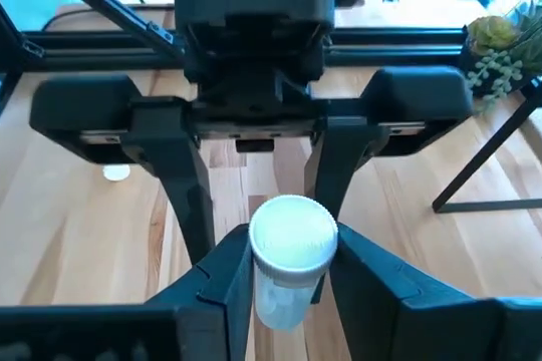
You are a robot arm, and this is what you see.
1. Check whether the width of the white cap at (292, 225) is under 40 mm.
Yes.
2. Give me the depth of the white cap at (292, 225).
~96 mm.
